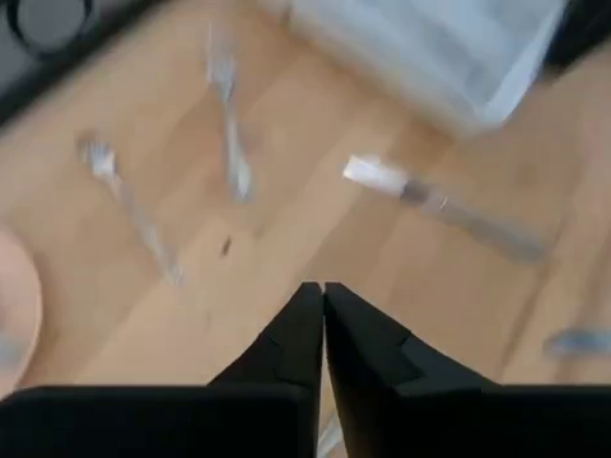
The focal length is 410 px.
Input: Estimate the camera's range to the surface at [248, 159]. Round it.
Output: 40 cm
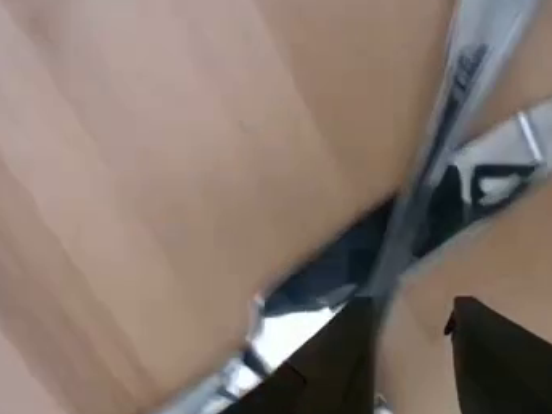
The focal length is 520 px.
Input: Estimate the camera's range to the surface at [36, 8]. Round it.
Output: 12 cm
